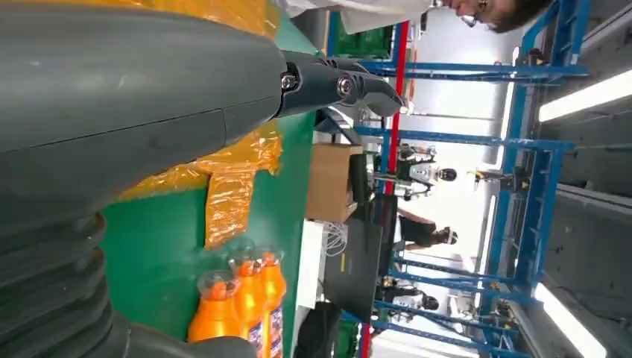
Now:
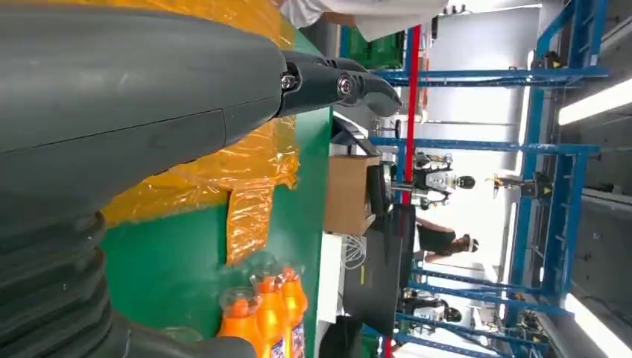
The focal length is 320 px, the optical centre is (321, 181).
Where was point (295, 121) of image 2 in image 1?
hidden
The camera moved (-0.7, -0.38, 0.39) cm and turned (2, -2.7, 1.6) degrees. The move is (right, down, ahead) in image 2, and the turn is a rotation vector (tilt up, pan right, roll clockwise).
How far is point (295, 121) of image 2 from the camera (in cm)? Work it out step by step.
In image 1: hidden, so can't triangulate
Depth ≈ 66.4 cm
